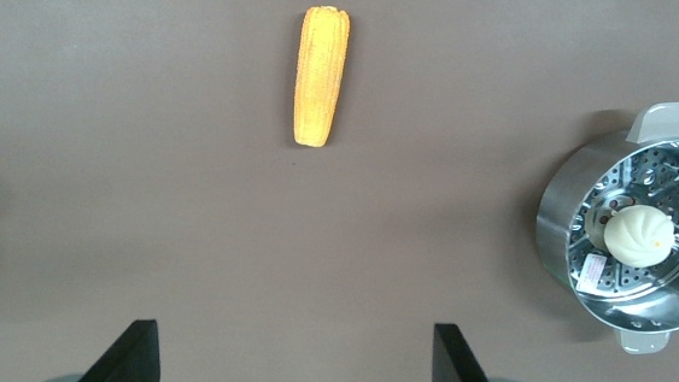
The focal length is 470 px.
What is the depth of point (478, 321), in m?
0.634
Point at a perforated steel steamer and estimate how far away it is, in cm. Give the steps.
Pixel: (656, 165)
Endpoints: (625, 131), (625, 350)
Span in pixels = 350 − 131 = 219 px
True span ≈ 26.9 cm
Depth = focal length × true span / span in pixels = 470 × 26.9 / 219 = 57.7 cm
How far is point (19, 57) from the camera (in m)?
0.531
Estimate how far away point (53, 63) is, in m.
0.535
